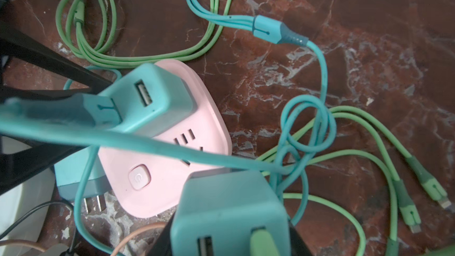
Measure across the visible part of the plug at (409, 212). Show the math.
Physical span ≈ 3.8 cm
Edges: (397, 180), (417, 232)
Apparent span = √((417 - 397)² + (232 - 180)²) = 56 px
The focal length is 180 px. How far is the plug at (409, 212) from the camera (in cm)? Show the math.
Distance from the camera = focal length × physical span / apparent span = 180 × 3.8 / 56 = 12.2 cm
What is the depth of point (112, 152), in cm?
14.0
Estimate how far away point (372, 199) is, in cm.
13.7
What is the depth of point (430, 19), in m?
0.139
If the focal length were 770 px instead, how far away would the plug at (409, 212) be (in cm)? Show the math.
Distance from the camera = focal length × physical span / apparent span = 770 × 3.8 / 56 = 52.2 cm
